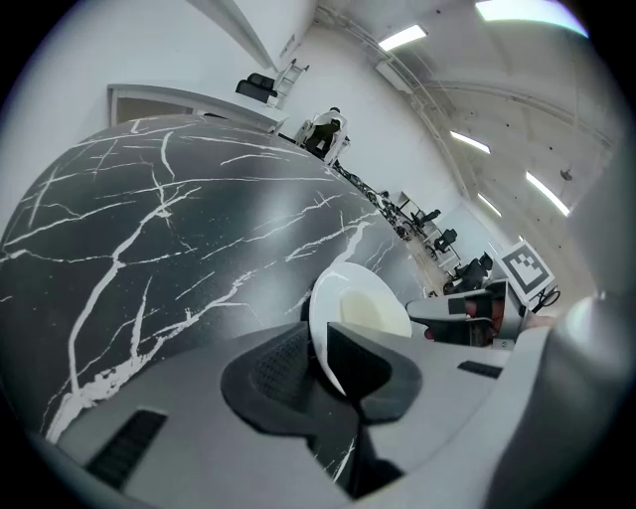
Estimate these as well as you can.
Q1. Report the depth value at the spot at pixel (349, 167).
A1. Around 418.7 centimetres

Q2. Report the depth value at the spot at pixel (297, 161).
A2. Around 37.0 centimetres

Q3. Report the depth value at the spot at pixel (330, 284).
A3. Around 14.1 centimetres

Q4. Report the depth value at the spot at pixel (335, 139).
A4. Around 210.3 centimetres

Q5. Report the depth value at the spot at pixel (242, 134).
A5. Around 30.5 centimetres

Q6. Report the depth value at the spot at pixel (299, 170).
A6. Around 33.0 centimetres

